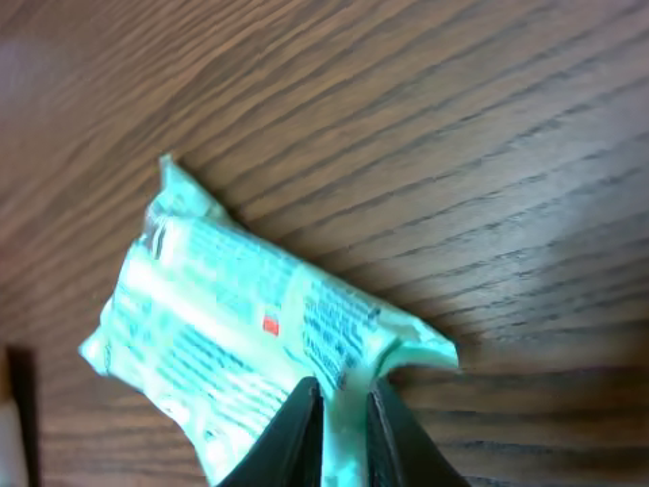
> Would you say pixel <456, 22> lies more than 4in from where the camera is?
Yes.
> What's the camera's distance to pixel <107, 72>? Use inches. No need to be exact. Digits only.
8
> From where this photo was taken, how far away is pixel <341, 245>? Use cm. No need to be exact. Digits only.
14
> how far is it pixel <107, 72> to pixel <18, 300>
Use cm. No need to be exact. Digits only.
13
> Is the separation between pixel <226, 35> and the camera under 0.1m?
No.
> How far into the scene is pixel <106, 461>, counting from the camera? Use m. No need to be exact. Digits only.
0.19
